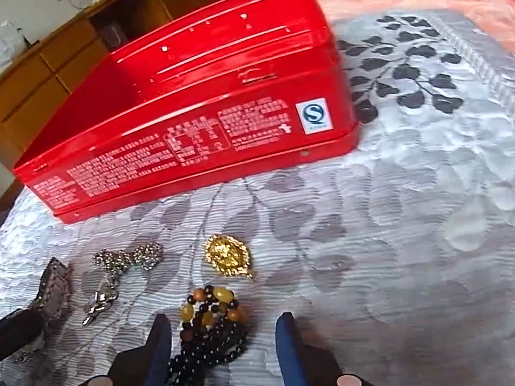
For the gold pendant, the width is 2.4 centimeters.
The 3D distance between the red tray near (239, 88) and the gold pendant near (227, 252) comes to 8.1 centimeters.
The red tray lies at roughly 14.9 centimeters from the camera.
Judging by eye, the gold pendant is 16.2 centimeters from the camera.
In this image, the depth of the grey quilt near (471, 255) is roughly 10.8 centimeters.
